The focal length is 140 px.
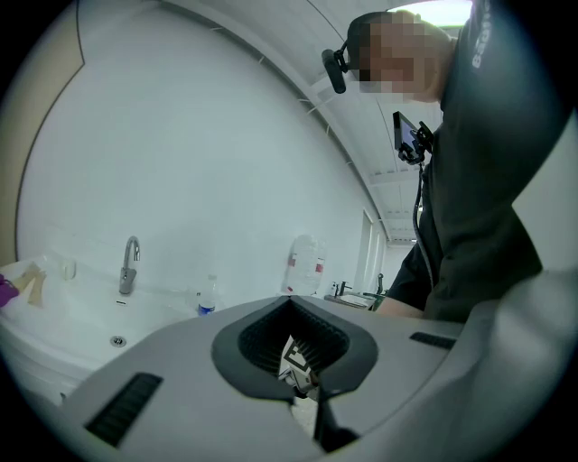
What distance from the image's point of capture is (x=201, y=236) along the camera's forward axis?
2.078 feet

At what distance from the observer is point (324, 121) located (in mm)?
1482

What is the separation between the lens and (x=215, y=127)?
631mm

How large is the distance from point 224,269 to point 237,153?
70.1 cm

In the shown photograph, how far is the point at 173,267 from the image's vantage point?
531 mm

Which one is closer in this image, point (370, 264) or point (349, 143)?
point (349, 143)

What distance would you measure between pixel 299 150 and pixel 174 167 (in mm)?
1011

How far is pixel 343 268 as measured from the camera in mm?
1820

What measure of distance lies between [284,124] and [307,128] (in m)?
0.365

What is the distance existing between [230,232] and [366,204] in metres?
2.746

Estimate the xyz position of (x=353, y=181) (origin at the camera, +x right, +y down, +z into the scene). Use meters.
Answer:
(1.072, -0.828, 2.080)

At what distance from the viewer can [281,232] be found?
101.7 centimetres

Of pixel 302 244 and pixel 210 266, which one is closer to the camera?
pixel 210 266

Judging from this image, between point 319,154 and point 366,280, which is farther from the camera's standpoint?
point 366,280

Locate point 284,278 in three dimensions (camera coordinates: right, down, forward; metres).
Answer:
(-0.035, 0.375, 1.047)

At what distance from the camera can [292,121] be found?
107.4 centimetres

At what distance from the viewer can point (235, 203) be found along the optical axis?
763 millimetres
